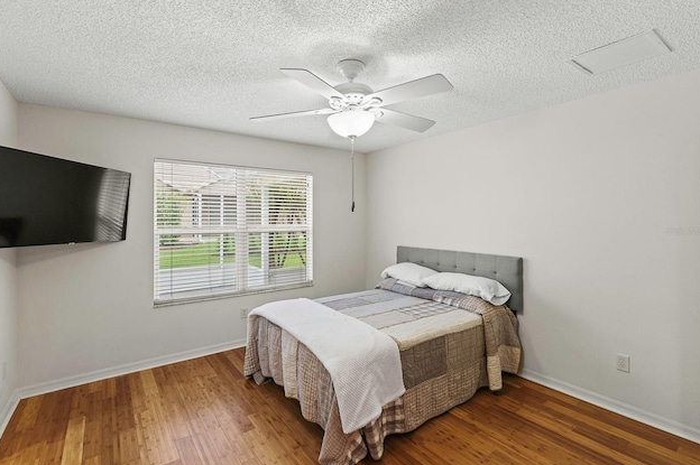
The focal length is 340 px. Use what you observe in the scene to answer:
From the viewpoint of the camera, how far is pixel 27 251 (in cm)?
274

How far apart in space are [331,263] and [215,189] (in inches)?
69.8

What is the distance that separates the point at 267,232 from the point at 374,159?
1856 millimetres

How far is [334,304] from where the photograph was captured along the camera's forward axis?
3.16m

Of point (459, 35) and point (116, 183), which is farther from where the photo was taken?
point (116, 183)

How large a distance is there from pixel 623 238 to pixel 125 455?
3715 millimetres

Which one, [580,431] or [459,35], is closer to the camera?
[459,35]

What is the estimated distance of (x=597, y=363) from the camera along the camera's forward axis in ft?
8.75

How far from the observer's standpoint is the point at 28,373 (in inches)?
109

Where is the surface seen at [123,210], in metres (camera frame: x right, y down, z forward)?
(-2.11, -0.21, 3.12)

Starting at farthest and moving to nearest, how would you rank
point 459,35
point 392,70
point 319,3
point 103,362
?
point 103,362
point 392,70
point 459,35
point 319,3

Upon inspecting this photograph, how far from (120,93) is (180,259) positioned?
166cm

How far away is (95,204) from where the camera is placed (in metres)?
2.82

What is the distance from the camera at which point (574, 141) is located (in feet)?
9.10

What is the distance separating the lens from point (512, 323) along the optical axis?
122 inches

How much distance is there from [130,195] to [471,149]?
3.45m

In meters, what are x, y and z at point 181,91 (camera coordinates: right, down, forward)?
(-1.29, -1.08, 2.55)

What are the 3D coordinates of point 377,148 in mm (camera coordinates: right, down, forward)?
(374, -1152, 4587)

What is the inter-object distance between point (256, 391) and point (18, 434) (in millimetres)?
1560

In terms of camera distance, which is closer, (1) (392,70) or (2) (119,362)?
(1) (392,70)

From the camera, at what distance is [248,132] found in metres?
3.74

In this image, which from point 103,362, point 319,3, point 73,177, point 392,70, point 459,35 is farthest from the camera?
point 103,362

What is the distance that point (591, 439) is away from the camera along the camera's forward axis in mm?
2219
